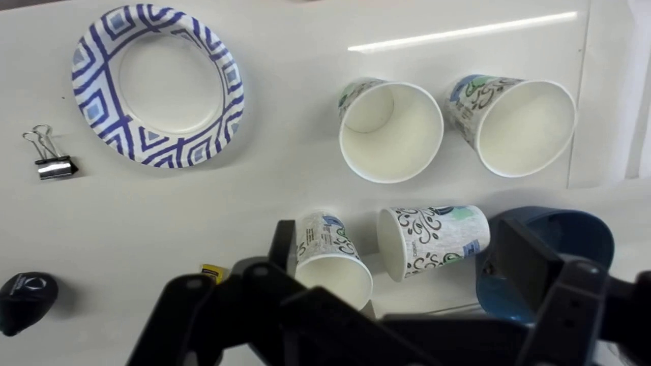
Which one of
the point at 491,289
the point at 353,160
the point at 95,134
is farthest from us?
the point at 491,289

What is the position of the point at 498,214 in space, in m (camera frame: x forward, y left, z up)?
(0.498, -0.228, -0.038)

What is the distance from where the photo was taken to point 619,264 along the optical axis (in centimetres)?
56.1

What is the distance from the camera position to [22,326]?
426 mm

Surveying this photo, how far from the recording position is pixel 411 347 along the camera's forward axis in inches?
2.98

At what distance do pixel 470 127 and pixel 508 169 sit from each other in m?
0.053

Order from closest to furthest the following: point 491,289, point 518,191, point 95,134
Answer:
point 95,134 → point 518,191 → point 491,289

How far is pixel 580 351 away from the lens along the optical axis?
74mm

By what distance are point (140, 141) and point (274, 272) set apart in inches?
12.95

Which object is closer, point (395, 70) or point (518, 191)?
point (395, 70)

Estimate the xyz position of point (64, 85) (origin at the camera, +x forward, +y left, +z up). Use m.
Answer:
(0.372, 0.262, 0.100)

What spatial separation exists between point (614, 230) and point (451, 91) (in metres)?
0.345

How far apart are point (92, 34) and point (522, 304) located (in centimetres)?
59.3

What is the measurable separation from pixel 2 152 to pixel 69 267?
15.4cm

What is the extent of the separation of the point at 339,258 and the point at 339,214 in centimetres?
6.7

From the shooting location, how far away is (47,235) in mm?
439

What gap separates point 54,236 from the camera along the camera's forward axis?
0.440m

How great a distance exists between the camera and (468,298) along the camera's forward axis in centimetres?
56.1

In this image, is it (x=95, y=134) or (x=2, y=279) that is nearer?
(x=95, y=134)

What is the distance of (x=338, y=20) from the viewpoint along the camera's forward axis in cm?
37.3

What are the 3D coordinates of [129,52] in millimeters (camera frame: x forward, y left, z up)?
(364, 193, 130)

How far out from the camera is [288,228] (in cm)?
14.8

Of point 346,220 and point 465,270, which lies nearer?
point 346,220
